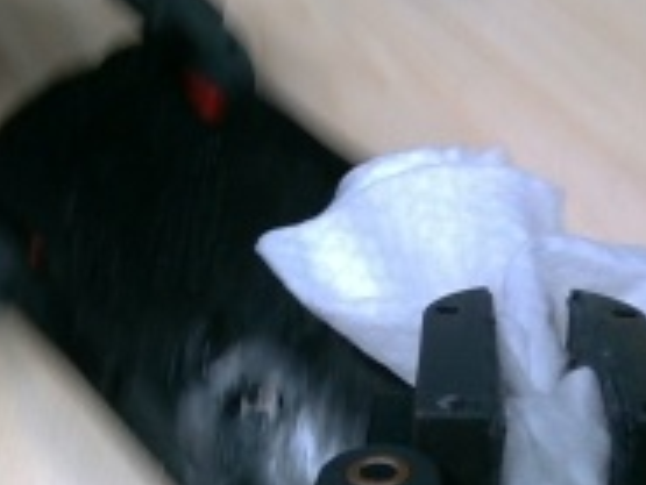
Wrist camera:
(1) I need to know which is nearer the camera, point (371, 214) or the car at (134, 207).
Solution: point (371, 214)
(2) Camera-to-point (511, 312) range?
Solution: 9.4 cm
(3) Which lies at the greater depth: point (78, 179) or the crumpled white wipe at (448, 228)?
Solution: point (78, 179)
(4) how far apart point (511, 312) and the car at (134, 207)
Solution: 9.6 cm
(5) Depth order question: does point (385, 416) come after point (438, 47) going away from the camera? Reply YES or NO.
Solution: NO
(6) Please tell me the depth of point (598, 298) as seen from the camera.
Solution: 9.3 cm
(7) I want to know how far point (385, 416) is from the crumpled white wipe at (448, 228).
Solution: 3.3 cm
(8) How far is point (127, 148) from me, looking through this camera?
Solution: 17.5 cm
